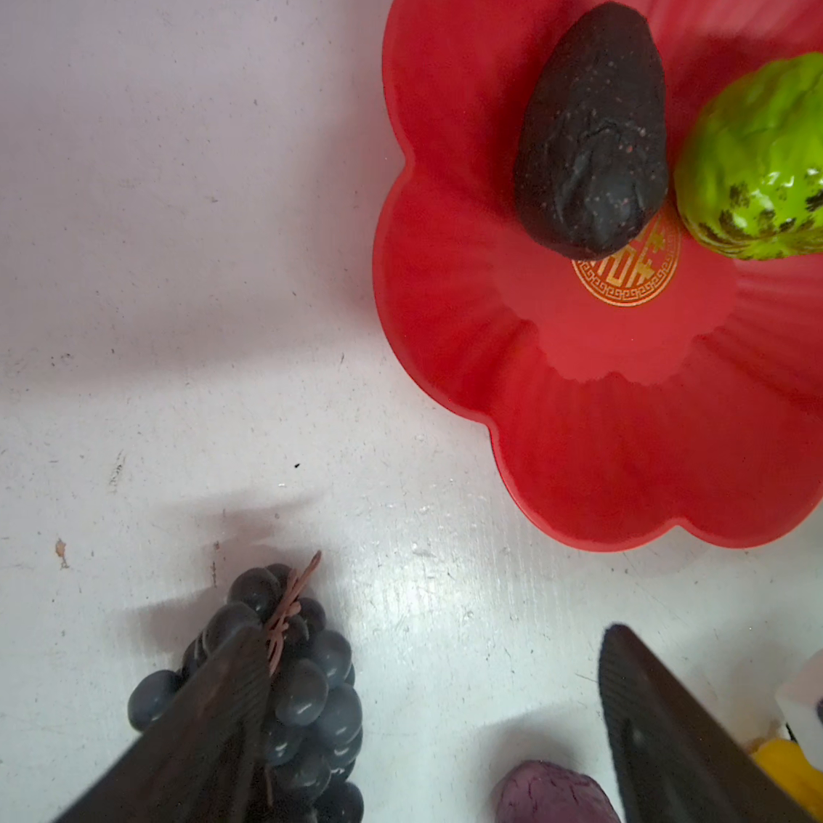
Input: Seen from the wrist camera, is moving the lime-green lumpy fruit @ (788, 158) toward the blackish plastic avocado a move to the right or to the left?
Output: left
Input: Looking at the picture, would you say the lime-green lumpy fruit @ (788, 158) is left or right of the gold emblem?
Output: right
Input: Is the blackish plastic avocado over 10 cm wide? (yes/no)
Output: no
